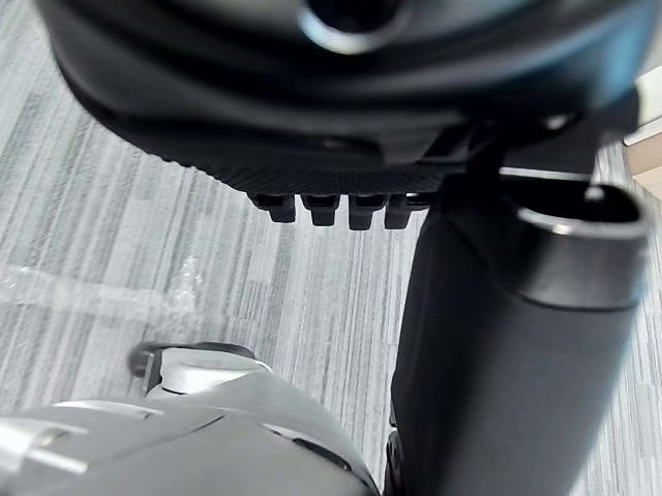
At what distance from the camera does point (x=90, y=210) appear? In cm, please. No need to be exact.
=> 51 cm
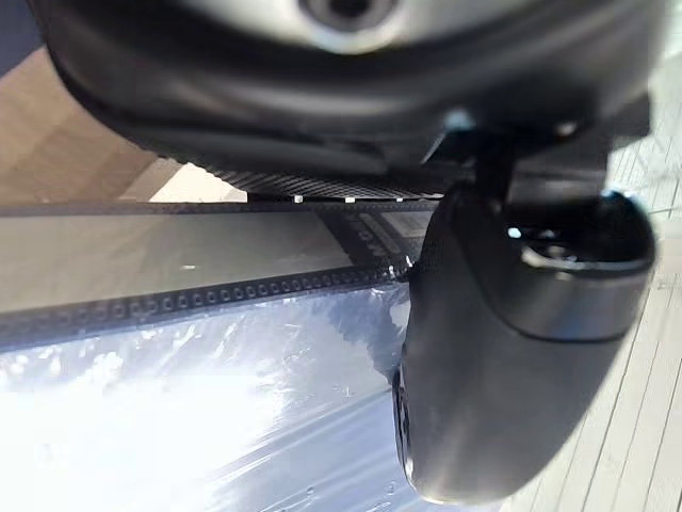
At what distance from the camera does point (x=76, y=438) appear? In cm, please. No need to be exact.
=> 6 cm
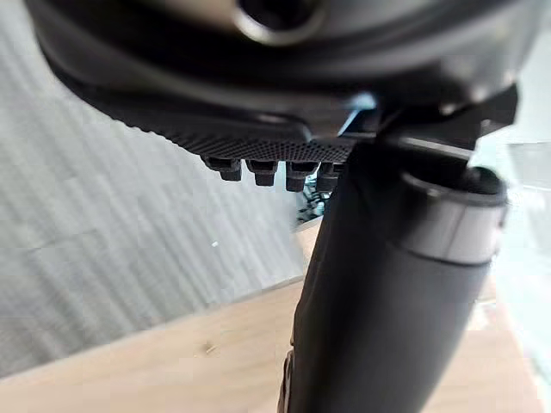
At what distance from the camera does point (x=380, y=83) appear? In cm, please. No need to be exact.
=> 4 cm
